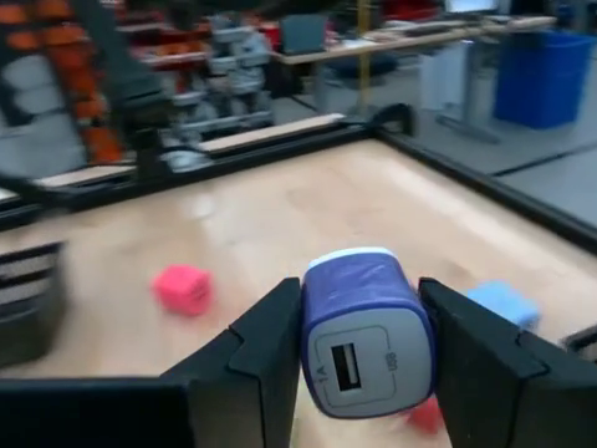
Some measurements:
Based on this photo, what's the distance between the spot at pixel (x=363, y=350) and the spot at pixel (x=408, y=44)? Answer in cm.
243.5 cm
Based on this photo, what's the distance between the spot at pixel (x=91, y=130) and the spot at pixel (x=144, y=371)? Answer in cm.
240.6 cm
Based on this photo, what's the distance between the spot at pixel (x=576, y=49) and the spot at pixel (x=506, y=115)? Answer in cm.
61.5 cm
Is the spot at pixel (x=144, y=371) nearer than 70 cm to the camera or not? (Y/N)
Y
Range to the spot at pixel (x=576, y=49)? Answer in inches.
99.7 in
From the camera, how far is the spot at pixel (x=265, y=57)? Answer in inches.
81.8 in
